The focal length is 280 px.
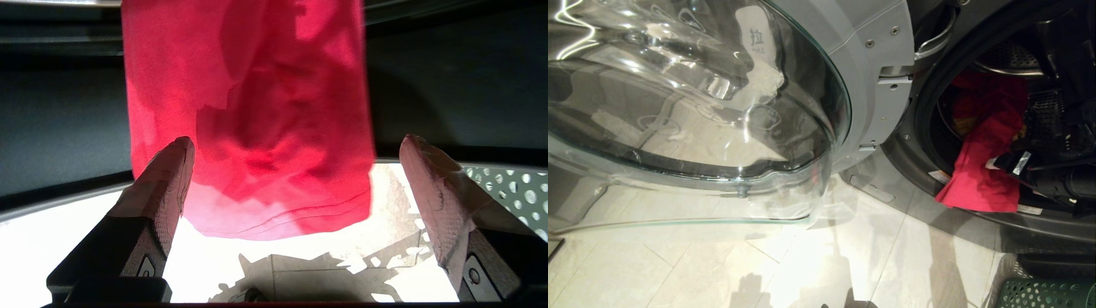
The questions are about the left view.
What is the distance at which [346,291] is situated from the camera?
62.8 centimetres
